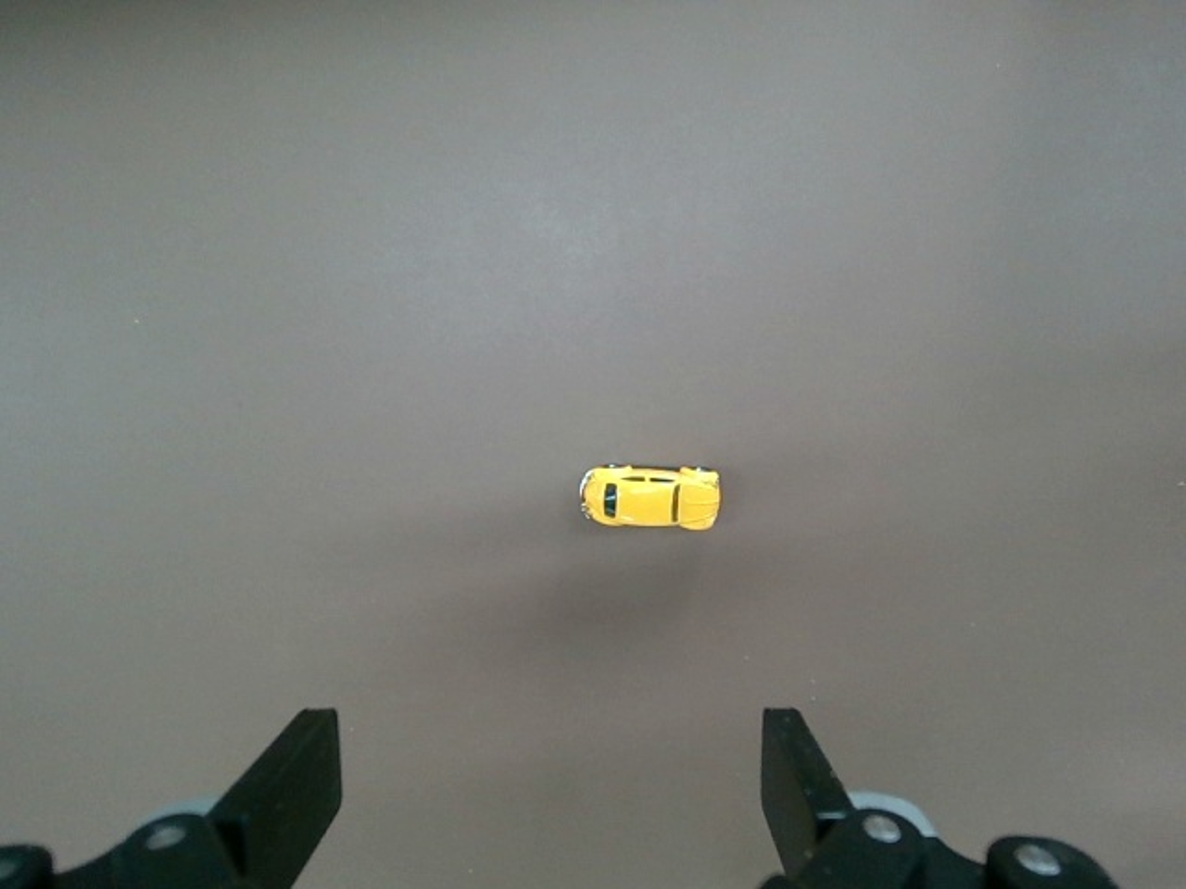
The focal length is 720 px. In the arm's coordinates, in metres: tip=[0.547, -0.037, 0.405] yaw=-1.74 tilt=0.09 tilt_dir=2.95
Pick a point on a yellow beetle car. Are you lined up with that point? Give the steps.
Yellow beetle car: at (619, 495)
Going straight down, the gripper lands at: (586, 437)
Gap right in the image ≈ 0.025 m
Gap up in the image ≈ -0.039 m
Image right, in the arm's axes = (cos(yaw), sin(yaw)) = (cos(-1.74), sin(-1.74)) = (-0.168, -0.986)
Image up, in the arm's axes = (-sin(yaw), cos(yaw)) = (0.986, -0.168)
Move = gap right * image right + gap up * image up = 0.025 * (-0.168, -0.986) + (-0.039) * (0.986, -0.168) = (-0.043, -0.018) m
New position = tip + move = (0.547, -0.037) + (-0.043, -0.018) = (0.504, -0.055) m
Distance to move = sqrt((-0.043)^2 + (-0.018)^2) = 0.047 m
Lined up (within 0.02 m)? 0.047 >= 0.02, so no
